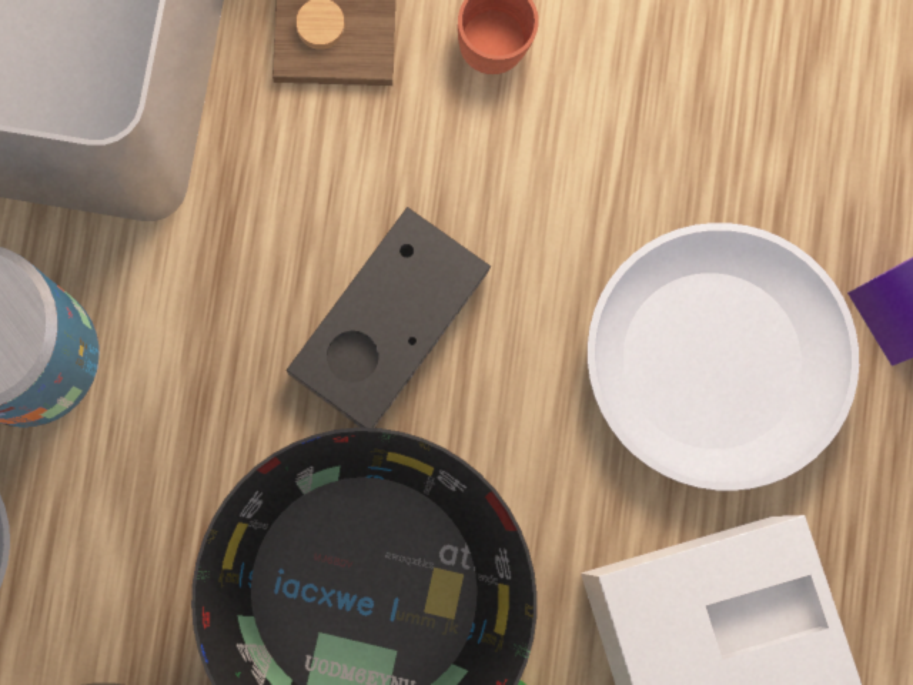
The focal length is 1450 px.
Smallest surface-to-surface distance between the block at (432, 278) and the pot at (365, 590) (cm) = 1.4cm
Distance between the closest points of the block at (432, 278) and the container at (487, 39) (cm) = 8.3cm
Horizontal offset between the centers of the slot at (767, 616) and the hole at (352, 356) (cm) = 22.5cm
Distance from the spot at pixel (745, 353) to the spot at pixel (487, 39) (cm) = 20.7cm
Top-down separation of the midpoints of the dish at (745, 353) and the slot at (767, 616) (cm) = 12.4cm
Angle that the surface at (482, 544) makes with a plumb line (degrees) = 15 degrees
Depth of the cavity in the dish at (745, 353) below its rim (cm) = 2.2cm
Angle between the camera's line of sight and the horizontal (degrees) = 82 degrees
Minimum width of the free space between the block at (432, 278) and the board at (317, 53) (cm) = 6.9cm
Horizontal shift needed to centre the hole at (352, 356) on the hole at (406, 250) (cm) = 5.9cm
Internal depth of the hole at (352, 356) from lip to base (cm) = 0.7cm
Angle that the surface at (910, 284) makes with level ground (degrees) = 77 degrees
